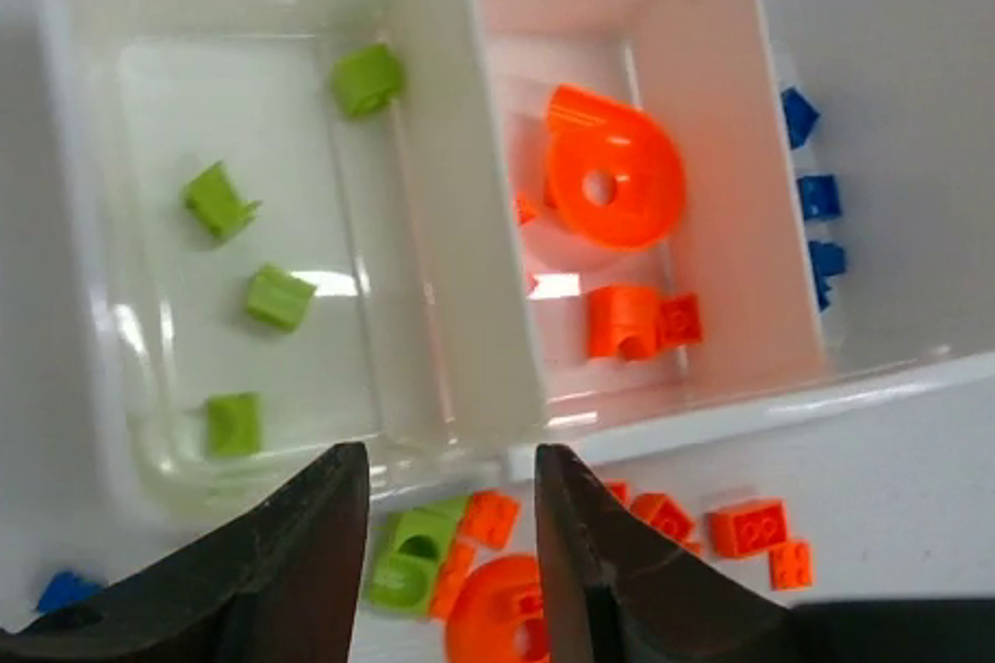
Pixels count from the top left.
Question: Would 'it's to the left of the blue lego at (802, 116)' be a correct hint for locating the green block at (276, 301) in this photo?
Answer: yes

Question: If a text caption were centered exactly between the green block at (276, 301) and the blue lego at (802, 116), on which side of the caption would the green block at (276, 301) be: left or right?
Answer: left

